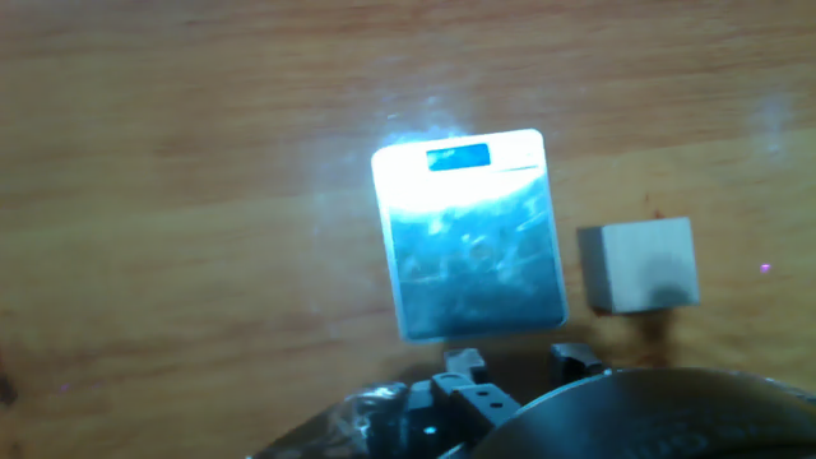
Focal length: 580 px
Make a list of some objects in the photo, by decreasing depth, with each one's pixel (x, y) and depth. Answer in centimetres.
silver digital scale: [469, 228]; 36.0 cm
white cube: [635, 267]; 32.3 cm

